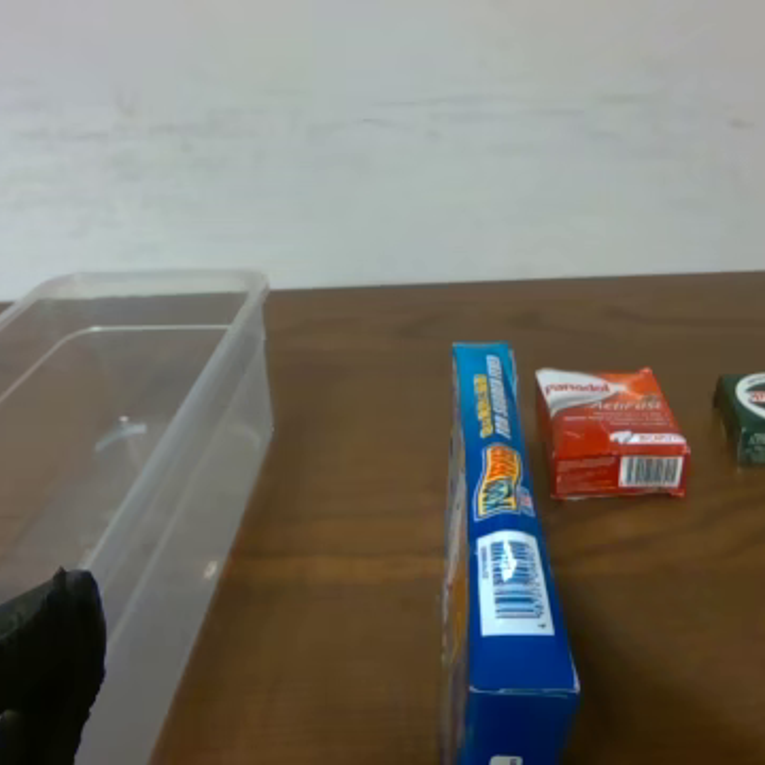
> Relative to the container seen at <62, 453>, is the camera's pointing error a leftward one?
no
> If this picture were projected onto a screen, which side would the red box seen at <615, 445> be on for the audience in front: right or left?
right
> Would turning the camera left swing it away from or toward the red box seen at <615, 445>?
away from
